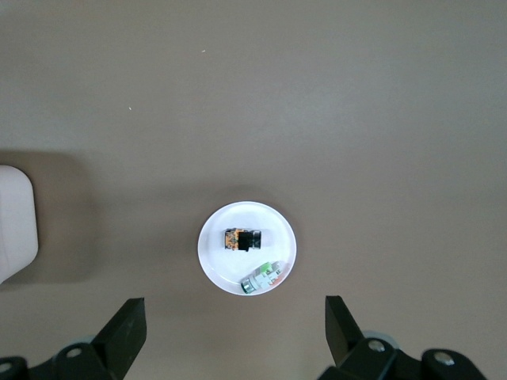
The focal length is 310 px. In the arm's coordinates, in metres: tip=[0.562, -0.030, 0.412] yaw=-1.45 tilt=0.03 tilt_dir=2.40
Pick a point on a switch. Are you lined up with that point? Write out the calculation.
Switch: pixel (244, 239)
Spot straight below the gripper: (252, 192)
Gap right in the picture ~ -0.015 m
Gap up in the picture ~ -0.081 m
Picture right, in the arm's axes = (cos(yaw), sin(yaw)) = (cos(-1.45), sin(-1.45)) = (0.121, -0.993)
Picture up, in the arm's axes = (-sin(yaw), cos(yaw)) = (0.993, 0.121)
Move = gap right * picture right + gap up * picture up = -0.015 * (0.121, -0.993) + (-0.081) * (0.993, 0.121) = (-0.082, 0.005) m
Goal = tip + move = (0.562, -0.030) + (-0.082, 0.005) = (0.480, -0.025) m
Distance to move = sqrt((-0.082)**2 + 0.005**2) = 0.082 m
Lined up (within 0.02 m)? 0.082 >= 0.02, so no
